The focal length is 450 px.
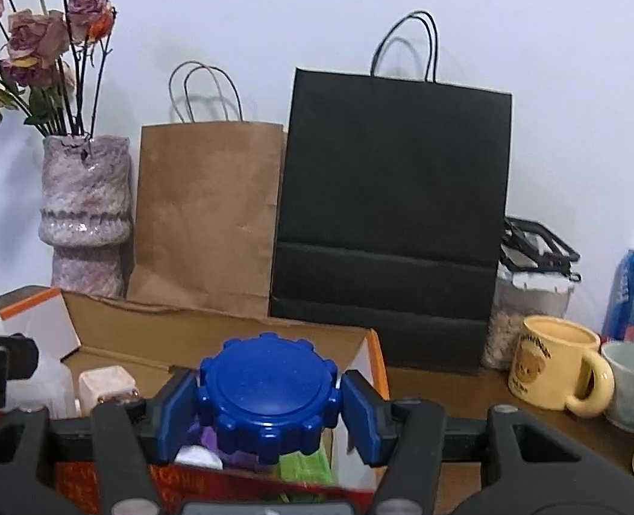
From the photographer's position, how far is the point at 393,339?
20.06 inches

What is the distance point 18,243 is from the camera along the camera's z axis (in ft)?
2.209

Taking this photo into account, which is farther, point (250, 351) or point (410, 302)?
point (410, 302)

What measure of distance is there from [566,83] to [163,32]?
1.972 ft

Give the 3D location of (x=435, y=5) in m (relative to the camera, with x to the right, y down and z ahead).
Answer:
(0.175, -0.355, 0.547)

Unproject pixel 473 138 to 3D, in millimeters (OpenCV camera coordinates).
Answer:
(178, -134, 470)

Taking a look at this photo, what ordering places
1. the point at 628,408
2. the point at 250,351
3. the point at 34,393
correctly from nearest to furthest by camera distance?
the point at 250,351, the point at 34,393, the point at 628,408

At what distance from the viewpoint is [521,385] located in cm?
44.3

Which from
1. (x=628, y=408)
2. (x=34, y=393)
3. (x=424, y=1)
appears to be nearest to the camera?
(x=34, y=393)

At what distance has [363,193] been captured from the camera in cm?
49.5

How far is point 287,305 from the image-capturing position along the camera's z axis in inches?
20.43

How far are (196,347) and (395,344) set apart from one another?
0.744ft

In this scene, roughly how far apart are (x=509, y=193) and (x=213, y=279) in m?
0.421

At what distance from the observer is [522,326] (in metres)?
0.469

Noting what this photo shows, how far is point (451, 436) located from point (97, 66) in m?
0.716

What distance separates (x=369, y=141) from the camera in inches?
19.19

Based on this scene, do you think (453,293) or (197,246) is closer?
(453,293)

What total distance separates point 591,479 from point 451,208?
0.448 m

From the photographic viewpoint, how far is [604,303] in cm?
60.0

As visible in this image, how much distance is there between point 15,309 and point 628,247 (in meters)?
0.809

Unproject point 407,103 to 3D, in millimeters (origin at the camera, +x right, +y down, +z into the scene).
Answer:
(104, -172, 477)

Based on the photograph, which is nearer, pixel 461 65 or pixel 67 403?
pixel 67 403

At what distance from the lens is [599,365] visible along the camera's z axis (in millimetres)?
378
